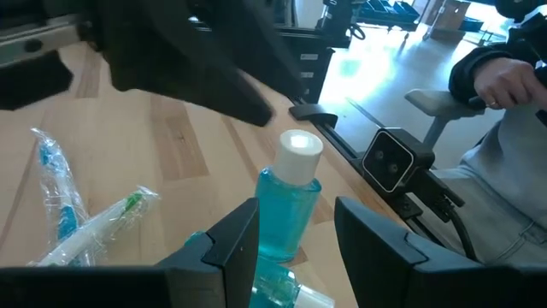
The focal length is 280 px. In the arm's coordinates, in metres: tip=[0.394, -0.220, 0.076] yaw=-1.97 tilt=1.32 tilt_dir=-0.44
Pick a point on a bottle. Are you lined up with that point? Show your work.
Bottle: at (287, 192)
Going straight down, the gripper lands at: (275, 288)
Error right in the image ≈ -0.001 m
Error up in the image ≈ 0.027 m
Image right, in the arm's axes = (cos(yaw), sin(yaw)) = (cos(-1.97), sin(-1.97)) = (-0.389, -0.921)
Image up, in the arm's axes = (-sin(yaw), cos(yaw)) = (0.921, -0.389)
Move = error right × image right + error up × image up = -0.001 × (-0.389, -0.921) + 0.027 × (0.921, -0.389) = (0.025, -0.010) m
Target = tip + move = (0.394, -0.220) + (0.025, -0.010) = (0.419, -0.230) m
Length of the move = √(0.025² + (-0.010)²) = 0.027 m
Lined up (within 0.02 m)? 0.027 ≥ 0.02, so no
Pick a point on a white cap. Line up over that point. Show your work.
White cap: at (301, 145)
Going straight down, the gripper lands at: (275, 288)
Error right in the image ≈ 0.001 m
Error up in the image ≈ 0.034 m
Image right, in the arm's axes = (cos(yaw), sin(yaw)) = (cos(-1.97), sin(-1.97)) = (-0.389, -0.921)
Image up, in the arm's axes = (-sin(yaw), cos(yaw)) = (0.921, -0.389)
Move = error right × image right + error up × image up = 0.001 × (-0.389, -0.921) + 0.034 × (0.921, -0.389) = (0.031, -0.014) m
Target = tip + move = (0.394, -0.220) + (0.031, -0.014) = (0.425, -0.234) m
Length of the move = √(0.031² + (-0.014)²) = 0.034 m
Lined up already (within 0.02 m)? 0.034 ≥ 0.02, so no
